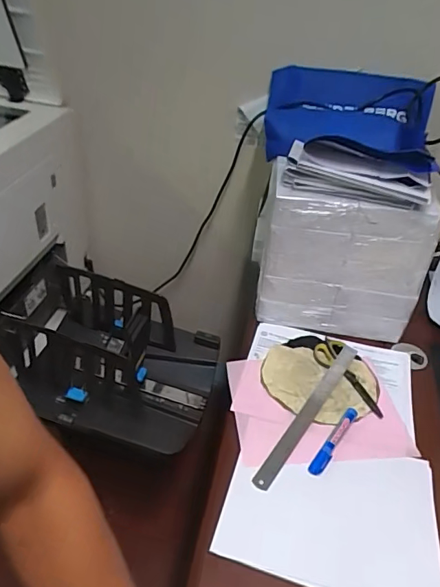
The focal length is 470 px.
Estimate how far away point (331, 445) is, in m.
0.71
